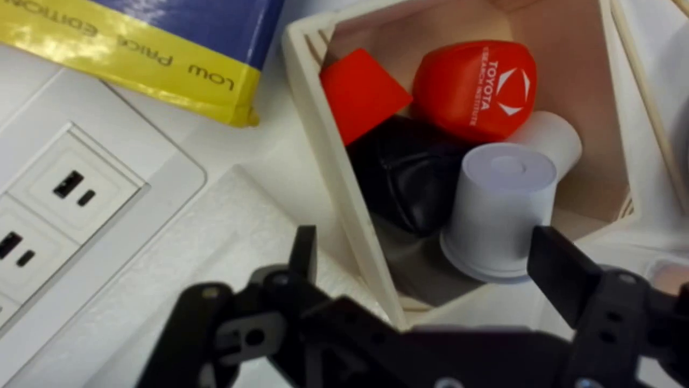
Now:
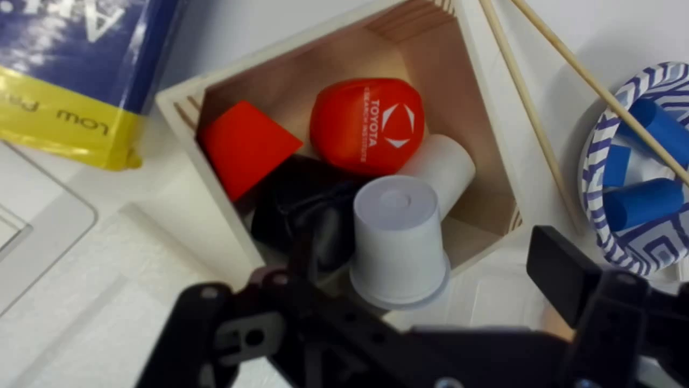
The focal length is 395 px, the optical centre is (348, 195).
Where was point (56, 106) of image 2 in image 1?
[188, 61]
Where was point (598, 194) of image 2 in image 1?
out of view
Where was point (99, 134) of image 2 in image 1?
[226, 89]
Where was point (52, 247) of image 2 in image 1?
[166, 204]
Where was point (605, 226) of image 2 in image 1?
out of view
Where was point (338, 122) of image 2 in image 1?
[449, 84]
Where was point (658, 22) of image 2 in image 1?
out of view
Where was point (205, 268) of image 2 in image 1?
hidden
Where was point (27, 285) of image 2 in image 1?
[144, 240]
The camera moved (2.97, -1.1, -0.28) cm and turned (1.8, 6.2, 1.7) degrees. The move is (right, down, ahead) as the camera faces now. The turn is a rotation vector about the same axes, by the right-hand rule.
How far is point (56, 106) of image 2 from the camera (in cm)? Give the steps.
Same point in image 1: (188, 61)
Lens distortion: small
Without the rotation = (188, 61) rotated by (-1.8, -6.2, -1.7) degrees = (134, 74)
Disparity in x = 134 - 56 = 78 px
Pixels from centre = 134 - 348 = -214 px
Depth = (focal length · move right - pixels from centre · move ahead) / disparity = (395 · 2.97 - (-214) · (-0.28)) / 78 = (1173.15 - 59.92) / 78 = 1113.23 / 78 = 14.3 cm
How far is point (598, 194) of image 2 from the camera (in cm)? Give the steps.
Same point in image 1: out of view, so can't triangulate
Estimated depth ≈ 25.8 cm
